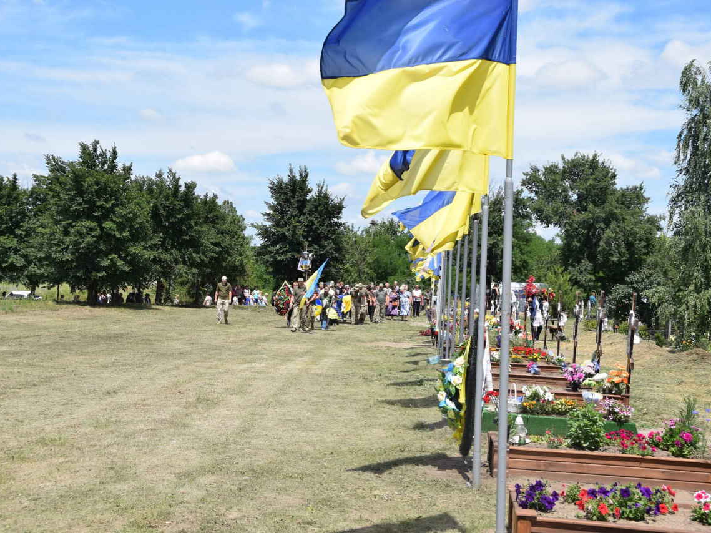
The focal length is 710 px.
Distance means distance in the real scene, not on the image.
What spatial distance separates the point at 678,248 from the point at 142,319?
74.3 feet

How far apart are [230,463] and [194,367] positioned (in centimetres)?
786

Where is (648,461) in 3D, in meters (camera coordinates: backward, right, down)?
(-7.23, 2.99, 1.99)

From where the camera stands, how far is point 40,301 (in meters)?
33.2

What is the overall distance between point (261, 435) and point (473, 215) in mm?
4274

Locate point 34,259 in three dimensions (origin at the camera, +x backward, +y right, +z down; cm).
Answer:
(-3707, -1682, -34)

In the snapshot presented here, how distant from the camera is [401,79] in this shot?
5.23 metres

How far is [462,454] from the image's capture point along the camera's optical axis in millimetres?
8015

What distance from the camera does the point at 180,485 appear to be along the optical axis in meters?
6.84

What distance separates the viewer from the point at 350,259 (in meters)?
64.0

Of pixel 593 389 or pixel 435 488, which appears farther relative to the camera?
pixel 593 389

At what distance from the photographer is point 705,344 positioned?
1012 inches

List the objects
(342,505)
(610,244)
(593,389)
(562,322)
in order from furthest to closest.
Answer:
(610,244) → (562,322) → (593,389) → (342,505)

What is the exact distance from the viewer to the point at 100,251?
3591cm

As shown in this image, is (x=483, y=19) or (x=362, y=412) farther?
(x=362, y=412)

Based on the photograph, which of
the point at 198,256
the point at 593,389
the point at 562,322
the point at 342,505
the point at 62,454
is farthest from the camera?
the point at 198,256

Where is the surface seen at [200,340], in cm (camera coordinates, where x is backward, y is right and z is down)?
(-2175, -477, 227)

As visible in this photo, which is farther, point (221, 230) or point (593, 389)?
point (221, 230)

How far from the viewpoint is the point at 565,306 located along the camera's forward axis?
37464 mm

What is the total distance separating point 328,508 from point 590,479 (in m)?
2.78

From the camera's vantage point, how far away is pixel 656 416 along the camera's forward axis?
11795 millimetres

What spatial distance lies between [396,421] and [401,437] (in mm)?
1008

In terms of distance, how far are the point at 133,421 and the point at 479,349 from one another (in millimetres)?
4914
